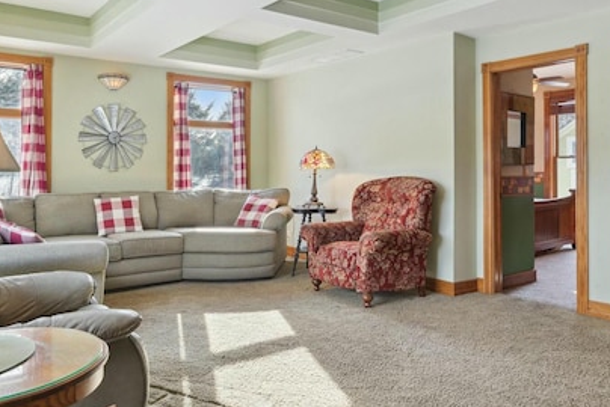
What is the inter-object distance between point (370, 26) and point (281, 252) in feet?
7.99

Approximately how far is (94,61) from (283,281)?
10.3 feet

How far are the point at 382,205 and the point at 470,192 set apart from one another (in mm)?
788

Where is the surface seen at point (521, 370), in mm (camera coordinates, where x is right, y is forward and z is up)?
(1184, 3003, -914)

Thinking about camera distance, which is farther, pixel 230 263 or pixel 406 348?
pixel 230 263

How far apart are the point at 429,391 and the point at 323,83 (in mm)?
4240

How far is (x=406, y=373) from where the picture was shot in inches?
116

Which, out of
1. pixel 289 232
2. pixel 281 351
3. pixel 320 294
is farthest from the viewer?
pixel 289 232

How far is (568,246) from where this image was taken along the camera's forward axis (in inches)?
306

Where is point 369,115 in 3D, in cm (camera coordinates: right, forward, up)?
(66, 561, 91)

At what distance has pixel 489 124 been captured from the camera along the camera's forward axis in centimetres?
481

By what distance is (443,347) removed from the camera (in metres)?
3.39

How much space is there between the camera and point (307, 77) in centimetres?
649

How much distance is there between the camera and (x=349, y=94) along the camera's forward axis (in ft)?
19.2

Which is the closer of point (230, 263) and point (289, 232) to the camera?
point (230, 263)

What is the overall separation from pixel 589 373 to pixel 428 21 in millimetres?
2827

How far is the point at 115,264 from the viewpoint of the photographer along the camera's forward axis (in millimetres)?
4829

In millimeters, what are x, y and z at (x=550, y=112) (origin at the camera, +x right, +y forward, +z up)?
(3982, 8917, 1487)

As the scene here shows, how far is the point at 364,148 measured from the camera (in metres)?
5.68

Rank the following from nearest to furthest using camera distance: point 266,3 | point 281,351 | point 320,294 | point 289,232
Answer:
1. point 281,351
2. point 266,3
3. point 320,294
4. point 289,232

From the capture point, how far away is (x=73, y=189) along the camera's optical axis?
18.7ft

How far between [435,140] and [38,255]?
338 centimetres

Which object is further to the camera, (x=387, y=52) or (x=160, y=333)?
(x=387, y=52)
